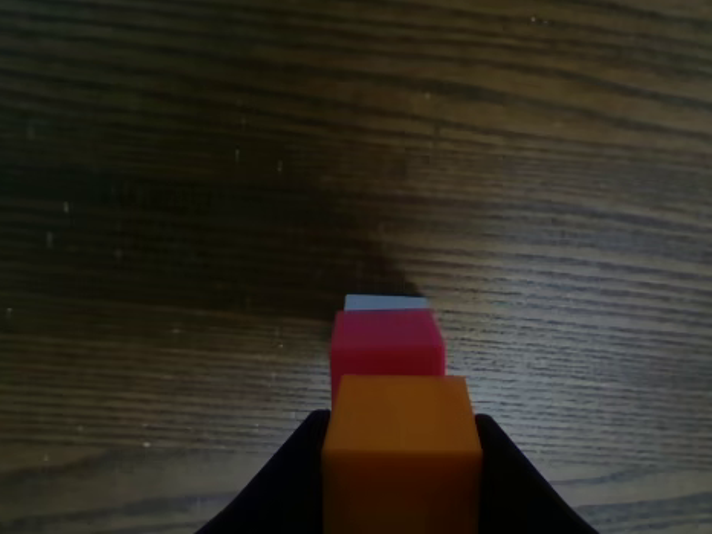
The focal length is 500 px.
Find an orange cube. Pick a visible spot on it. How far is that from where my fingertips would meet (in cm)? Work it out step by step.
Where the fingertips would meet: at (395, 443), depth ~ 9.6 cm
Orange cube: at (402, 452), depth ~ 7.9 cm
Forward = object depth - fingertip depth = 7.9 - 9.6 = -1.7 cm
Right of the fingertips ~ 0.1 cm
Down from the fingertips ~ -0.5 cm
Total distance = sqrt(forward**2 + right**2 + down**2) = sqrt((-1.7)**2 + 0.1**2 + (-0.5)**2) = 1.8 cm
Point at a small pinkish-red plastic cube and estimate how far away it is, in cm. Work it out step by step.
Pixel: (385, 344)
Opposite edges: (330, 355), (444, 351)
Span in the image = sqrt((444 - 330)**2 + (355 - 351)**2) = 114 px
Real span ~ 2.6 cm
Distance = focal length * real span / span in the image = 500 * 2.6 / 114 = 11.4 cm
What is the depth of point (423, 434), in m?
0.084
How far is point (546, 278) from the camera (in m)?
0.162
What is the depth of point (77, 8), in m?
0.139
